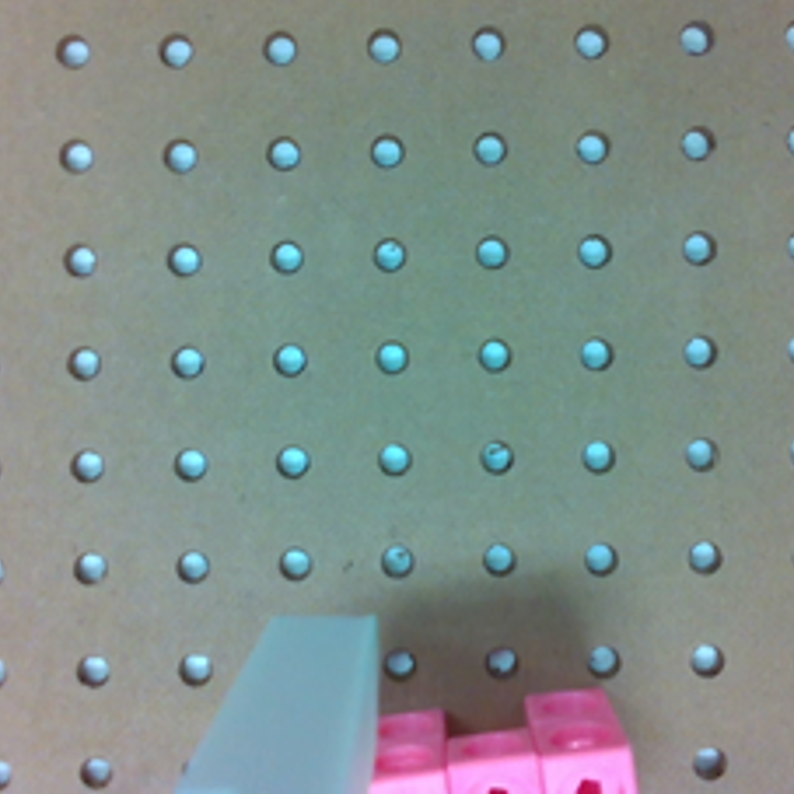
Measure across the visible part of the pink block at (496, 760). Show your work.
Actual size ≈ 1.9 cm
Edge pixels: (449, 760), (536, 760)
Apparent size = 536 - 449 = 87 px
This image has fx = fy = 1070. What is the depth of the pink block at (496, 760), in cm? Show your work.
Distance = focal length · actual size / apparent size = 1070 · 1.9 / 87 = 23.4 cm
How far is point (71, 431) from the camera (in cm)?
26.5
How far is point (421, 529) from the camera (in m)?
0.264
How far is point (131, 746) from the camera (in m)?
0.267
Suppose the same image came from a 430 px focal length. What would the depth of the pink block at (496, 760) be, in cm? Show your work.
Distance = focal length · actual size / apparent size = 430 · 1.9 / 87 = 9.4 cm
